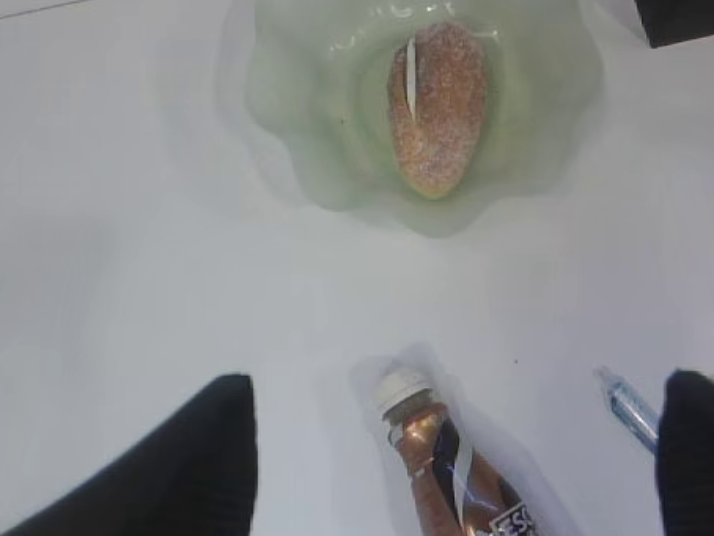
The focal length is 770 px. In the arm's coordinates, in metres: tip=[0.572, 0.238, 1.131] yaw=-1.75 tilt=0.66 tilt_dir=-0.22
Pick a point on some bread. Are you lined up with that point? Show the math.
Bread: at (436, 107)
Spot straight below the gripper: (431, 448)
Offset right in the picture ≈ 0.000 m
Offset up in the picture ≈ 0.193 m
Picture right, in the arm's axes = (cos(yaw), sin(yaw)) = (cos(-1.75), sin(-1.75)) = (-0.178, -0.984)
Picture up, in the arm's axes = (-sin(yaw), cos(yaw)) = (0.984, -0.178)
Move = offset right * picture right + offset up * picture up = 0.000 * (-0.178, -0.984) + 0.193 * (0.984, -0.178) = (0.190, -0.034) m
Target = tip + move = (0.572, 0.238) + (0.190, -0.034) = (0.762, 0.204) m
Length of the move = sqrt(0.190^2 + (-0.034)^2) = 0.193 m
Lined up (within 0.02 m)? 0.193 >= 0.02, so no
